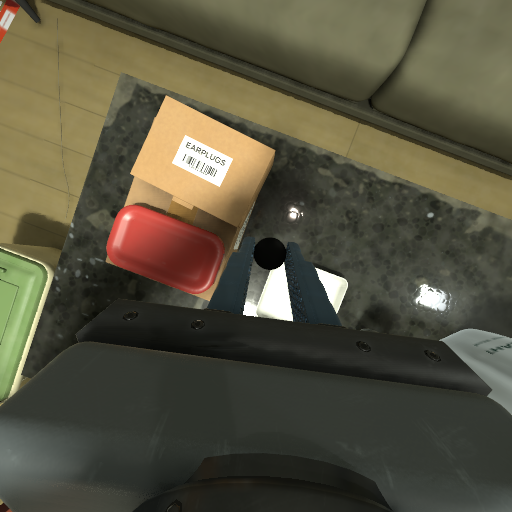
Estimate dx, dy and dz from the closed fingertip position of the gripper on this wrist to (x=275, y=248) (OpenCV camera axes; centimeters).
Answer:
(0.5, -0.1, -1.0)

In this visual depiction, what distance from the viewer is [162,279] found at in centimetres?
30.0

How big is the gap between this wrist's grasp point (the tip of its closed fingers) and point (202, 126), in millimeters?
192

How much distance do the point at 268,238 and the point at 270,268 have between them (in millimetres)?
30

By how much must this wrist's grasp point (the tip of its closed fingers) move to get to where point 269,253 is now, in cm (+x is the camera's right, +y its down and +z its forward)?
(-0.1, 0.3, -1.0)

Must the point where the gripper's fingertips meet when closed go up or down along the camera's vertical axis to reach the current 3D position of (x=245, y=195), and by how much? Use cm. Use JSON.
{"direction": "up", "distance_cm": 7.4}

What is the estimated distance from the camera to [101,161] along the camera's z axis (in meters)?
0.430

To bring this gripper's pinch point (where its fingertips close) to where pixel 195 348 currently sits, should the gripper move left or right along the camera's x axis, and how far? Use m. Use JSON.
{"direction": "left", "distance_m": 0.033}

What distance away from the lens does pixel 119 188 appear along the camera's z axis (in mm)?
432

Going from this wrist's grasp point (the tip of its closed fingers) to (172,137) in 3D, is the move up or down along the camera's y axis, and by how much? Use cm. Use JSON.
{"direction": "up", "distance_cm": 15.0}

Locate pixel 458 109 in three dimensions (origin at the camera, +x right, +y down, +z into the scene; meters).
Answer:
(0.525, -0.380, 0.521)

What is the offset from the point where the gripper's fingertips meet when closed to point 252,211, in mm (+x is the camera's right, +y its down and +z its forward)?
(-22, -89, 222)

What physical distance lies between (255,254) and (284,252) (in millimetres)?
29

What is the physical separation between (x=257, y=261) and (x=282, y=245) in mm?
29

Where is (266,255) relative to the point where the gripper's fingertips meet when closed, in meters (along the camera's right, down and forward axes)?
(-0.004, 0.005, -0.010)

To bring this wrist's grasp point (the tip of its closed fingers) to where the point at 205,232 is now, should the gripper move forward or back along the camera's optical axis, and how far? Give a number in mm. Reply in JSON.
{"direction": "forward", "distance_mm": 89}

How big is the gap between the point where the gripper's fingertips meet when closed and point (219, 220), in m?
0.136

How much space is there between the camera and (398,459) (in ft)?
0.137

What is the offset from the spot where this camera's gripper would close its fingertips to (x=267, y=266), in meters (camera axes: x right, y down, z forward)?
(-0.003, 0.016, -0.009)

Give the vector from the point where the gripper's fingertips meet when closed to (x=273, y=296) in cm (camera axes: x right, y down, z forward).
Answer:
(2.3, 9.4, 22.7)
